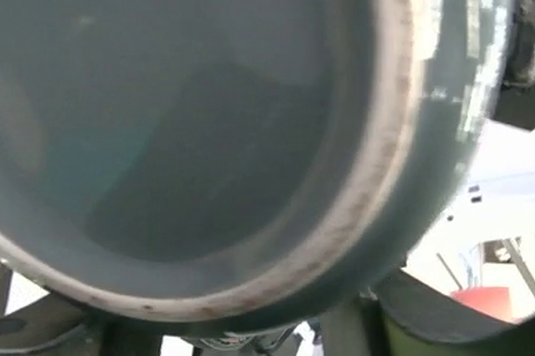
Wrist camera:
[INFO] sideways alignment to the dark grey mug near (189, 58) (meters; positive means right): -0.004
